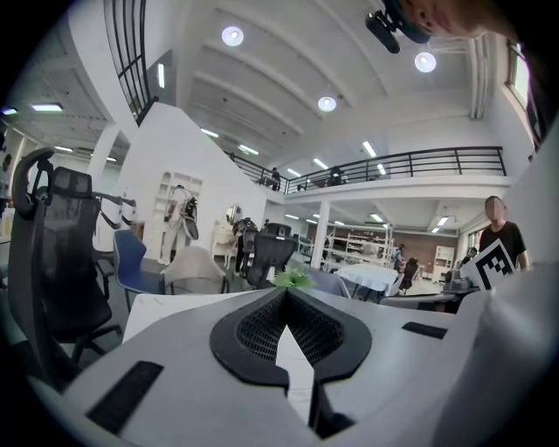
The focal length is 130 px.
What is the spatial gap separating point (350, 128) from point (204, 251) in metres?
5.754

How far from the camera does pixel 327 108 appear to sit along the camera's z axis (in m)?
2.926

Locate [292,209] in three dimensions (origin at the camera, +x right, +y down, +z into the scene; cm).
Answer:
(54.5, -70.7, 712.5)

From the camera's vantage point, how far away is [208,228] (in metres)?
2.917

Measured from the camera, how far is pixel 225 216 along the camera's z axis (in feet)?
10.478

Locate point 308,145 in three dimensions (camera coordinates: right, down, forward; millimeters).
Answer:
(1212, -3547, 5459)

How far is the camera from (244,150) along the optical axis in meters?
7.002

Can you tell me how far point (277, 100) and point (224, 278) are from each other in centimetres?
630.8

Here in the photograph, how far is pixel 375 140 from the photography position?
4272mm

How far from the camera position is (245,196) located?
3549 mm

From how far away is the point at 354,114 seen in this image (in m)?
3.759

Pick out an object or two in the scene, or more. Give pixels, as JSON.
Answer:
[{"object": "balcony railing", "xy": [419, 161]}]

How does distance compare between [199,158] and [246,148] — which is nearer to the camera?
[199,158]

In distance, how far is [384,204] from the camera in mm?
3414

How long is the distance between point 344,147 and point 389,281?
606.7 centimetres

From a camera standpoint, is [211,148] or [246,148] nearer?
[211,148]

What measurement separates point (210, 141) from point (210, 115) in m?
4.042

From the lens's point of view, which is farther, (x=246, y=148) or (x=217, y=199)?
(x=246, y=148)
